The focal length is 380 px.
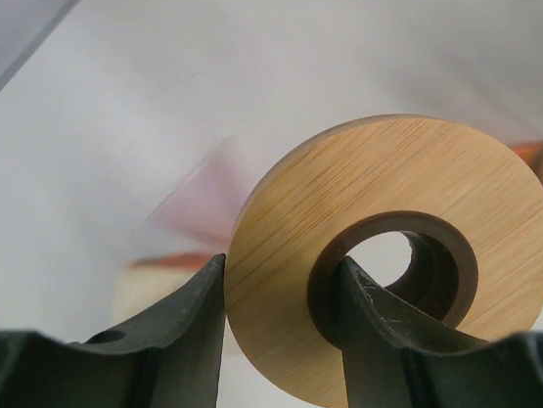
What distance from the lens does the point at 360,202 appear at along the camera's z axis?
0.399 feet

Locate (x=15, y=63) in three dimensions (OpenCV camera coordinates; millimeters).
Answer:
(-312, -172, 483)

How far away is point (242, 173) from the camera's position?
0.407 metres

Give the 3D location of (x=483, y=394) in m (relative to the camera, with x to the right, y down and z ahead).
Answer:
(0.025, 0.023, 0.043)

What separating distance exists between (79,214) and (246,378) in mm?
264

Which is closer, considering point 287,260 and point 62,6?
point 287,260

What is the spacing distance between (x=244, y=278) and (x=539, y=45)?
1.242 ft

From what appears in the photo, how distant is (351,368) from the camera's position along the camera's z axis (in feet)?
0.374

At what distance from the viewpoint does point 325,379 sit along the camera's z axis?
0.145 meters

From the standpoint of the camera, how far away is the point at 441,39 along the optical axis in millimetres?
367

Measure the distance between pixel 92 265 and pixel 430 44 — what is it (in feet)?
1.416

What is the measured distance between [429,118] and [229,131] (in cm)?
31.7

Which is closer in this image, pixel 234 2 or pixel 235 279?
pixel 235 279

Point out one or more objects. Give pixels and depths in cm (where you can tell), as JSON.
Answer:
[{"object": "dripper", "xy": [205, 202], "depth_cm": 41.4}, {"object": "ring", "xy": [393, 253]}]

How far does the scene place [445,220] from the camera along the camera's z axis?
0.124 m

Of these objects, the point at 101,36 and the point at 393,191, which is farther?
the point at 101,36

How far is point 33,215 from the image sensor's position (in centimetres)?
46.4

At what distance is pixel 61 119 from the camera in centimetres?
46.2
